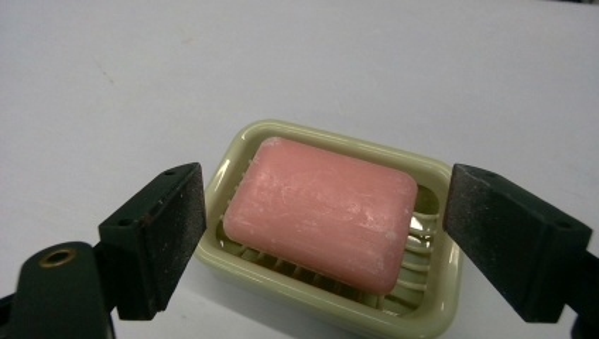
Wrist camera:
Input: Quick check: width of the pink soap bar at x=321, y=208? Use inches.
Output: 2.0 inches
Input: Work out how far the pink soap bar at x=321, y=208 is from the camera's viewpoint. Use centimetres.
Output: 13.0 centimetres
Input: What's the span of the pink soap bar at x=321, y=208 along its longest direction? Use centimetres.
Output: 7.4 centimetres
